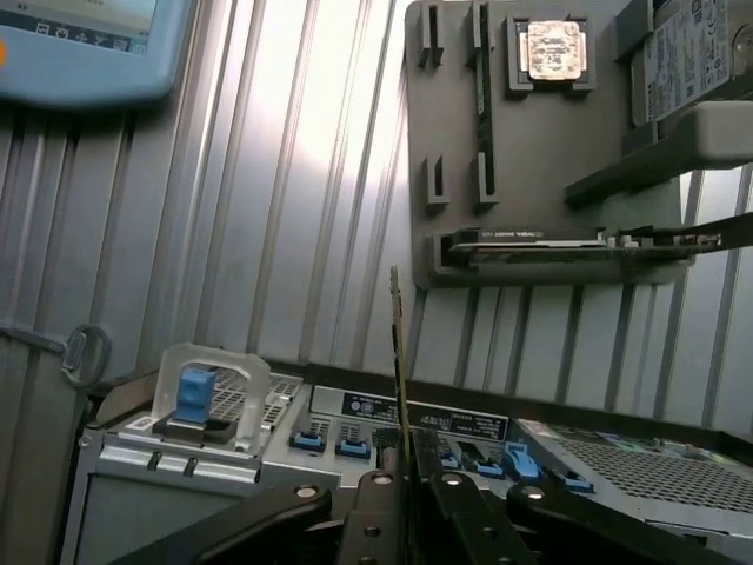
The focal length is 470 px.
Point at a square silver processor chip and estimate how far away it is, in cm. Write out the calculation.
Pixel: (553, 50)
Edge pixels: (522, 52), (585, 49)
Size in pixels = sqrt((585 - 522)^2 + (52 - 49)^2) = 63 px
Real size: about 4.7 cm
Depth = focal length * real size / size in pixels = 470 * 4.7 / 63 = 35.1 cm
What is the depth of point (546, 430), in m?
0.32
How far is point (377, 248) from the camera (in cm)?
34.9
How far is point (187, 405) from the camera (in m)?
0.19
